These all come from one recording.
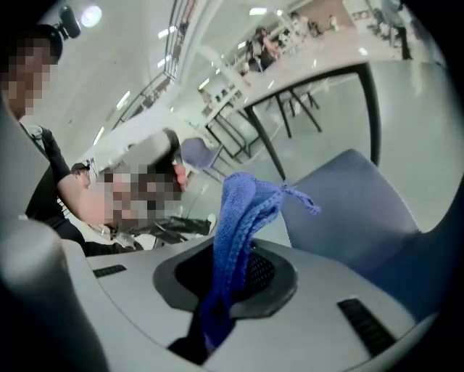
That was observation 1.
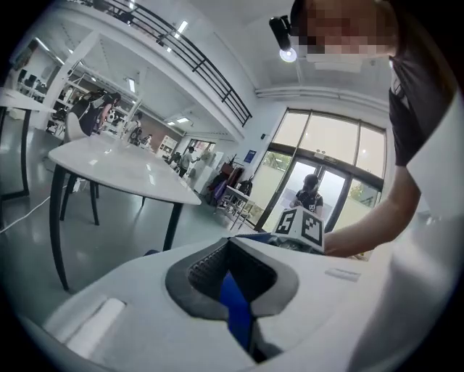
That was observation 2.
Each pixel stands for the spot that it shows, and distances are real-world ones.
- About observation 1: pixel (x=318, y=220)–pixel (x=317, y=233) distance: 4 cm
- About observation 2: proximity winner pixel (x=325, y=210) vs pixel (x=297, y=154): pixel (x=325, y=210)
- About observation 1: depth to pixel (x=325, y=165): 34 cm
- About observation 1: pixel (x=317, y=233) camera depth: 27 cm
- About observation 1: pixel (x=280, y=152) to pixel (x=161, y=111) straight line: 355 cm
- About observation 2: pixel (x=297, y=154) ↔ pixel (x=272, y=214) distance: 194 cm
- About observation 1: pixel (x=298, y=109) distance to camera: 126 cm
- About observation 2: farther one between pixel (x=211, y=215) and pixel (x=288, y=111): pixel (x=288, y=111)
